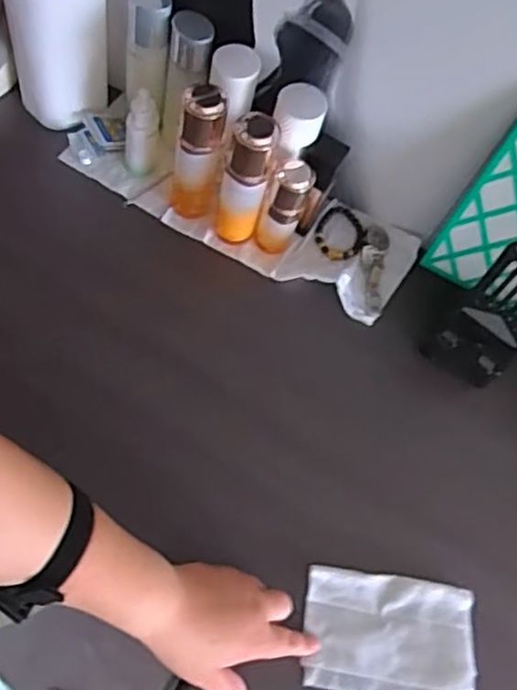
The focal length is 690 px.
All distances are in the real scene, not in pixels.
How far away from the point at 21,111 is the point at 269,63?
1.001ft

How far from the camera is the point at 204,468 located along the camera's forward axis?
25.47 inches

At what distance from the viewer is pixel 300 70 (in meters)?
0.641

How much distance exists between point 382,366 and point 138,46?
0.404 meters

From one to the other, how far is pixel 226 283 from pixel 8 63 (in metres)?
0.345

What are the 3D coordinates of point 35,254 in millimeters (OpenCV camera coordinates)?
(-234, -95, 702)

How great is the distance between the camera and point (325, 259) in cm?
74.8

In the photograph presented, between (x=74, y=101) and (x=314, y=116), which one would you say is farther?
(x=74, y=101)

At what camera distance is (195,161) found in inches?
25.59

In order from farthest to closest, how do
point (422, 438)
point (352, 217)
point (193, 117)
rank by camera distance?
point (352, 217)
point (422, 438)
point (193, 117)

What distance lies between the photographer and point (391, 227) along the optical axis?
2.518 feet

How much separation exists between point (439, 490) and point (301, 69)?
40.6 centimetres

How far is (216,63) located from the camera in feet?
2.148

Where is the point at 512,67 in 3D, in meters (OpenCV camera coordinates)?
(0.202, -0.223, 0.564)

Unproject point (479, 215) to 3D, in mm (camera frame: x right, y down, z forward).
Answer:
(200, -121, 655)

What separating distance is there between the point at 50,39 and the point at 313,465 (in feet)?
1.588

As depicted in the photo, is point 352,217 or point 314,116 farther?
point 352,217

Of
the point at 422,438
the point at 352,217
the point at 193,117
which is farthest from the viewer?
the point at 352,217

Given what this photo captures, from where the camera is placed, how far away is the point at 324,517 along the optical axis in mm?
635

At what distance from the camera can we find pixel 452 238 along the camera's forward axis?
68.5cm

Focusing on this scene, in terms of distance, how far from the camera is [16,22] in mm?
632

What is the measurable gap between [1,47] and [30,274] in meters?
0.248
